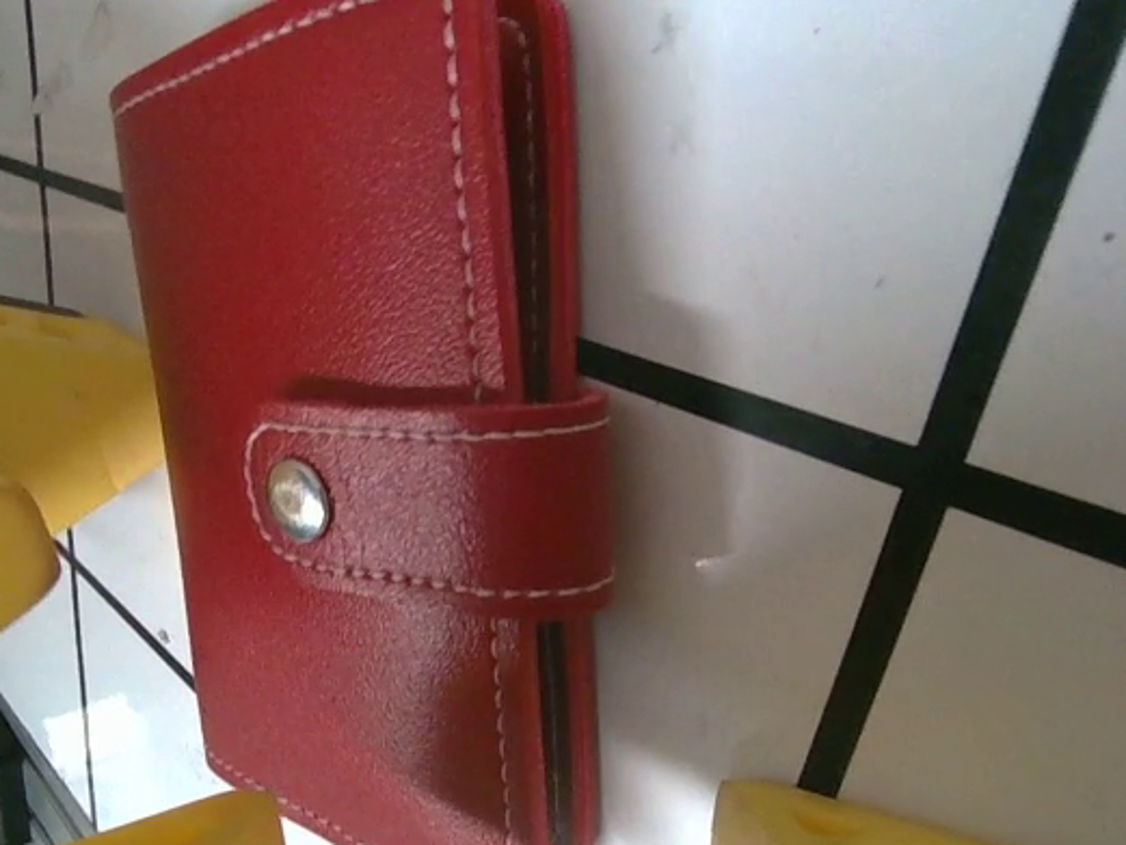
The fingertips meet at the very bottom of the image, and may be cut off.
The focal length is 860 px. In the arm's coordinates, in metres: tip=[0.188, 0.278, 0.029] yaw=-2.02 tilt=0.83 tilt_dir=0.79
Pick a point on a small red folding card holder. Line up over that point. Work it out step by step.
Small red folding card holder: at (351, 161)
Spot straight below the gripper: (507, 823)
Error right in the picture ≈ -0.015 m
Error up in the picture ≈ 0.070 m
Picture right, in the arm's axes = (cos(yaw), sin(yaw)) = (cos(-2.02), sin(-2.02)) = (-0.434, -0.901)
Picture up, in the arm's axes = (-sin(yaw), cos(yaw)) = (0.901, -0.434)
Move = error right × picture right + error up × picture up = -0.015 × (-0.434, -0.901) + 0.070 × (0.901, -0.434) = (0.070, -0.017) m
New position = tip + move = (0.188, 0.278) + (0.070, -0.017) = (0.258, 0.261) m
Distance to move = √(0.070² + (-0.017)²) = 0.072 m
Already lined up (within 0.02 m)? 0.072 ≥ 0.02, so no
